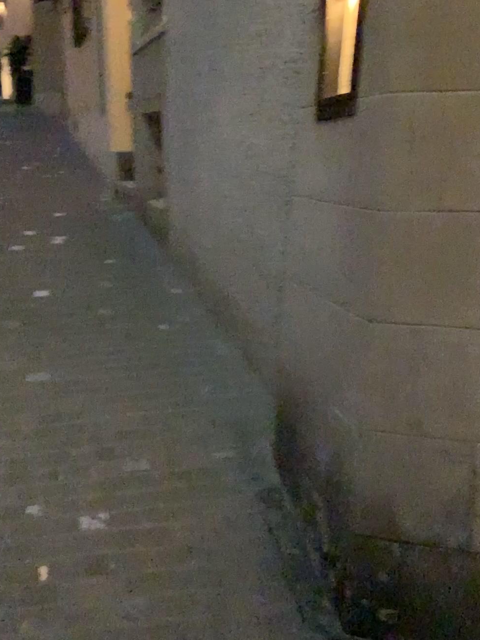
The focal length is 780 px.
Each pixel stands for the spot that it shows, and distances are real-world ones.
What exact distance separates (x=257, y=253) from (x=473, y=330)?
157 cm

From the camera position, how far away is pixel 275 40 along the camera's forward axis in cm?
309

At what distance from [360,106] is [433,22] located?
0.28 meters

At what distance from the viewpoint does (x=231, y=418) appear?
3.32 m

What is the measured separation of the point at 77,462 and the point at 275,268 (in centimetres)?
108

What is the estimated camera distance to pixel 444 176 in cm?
199

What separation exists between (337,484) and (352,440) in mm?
253

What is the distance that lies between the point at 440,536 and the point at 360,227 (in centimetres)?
86

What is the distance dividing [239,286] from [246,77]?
1.00 m

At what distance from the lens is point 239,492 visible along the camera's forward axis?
2.83 m

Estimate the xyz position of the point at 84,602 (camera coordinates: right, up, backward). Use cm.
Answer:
(-44, -80, -225)

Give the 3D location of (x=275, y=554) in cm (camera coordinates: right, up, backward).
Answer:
(11, -75, -251)

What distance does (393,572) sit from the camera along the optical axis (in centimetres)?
217

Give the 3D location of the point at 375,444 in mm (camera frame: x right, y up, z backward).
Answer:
(369, -340, -2136)

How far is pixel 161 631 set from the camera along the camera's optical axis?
7.09ft

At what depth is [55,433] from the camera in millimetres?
3176

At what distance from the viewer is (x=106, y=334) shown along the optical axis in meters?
4.21

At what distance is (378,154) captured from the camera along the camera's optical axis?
80.7 inches
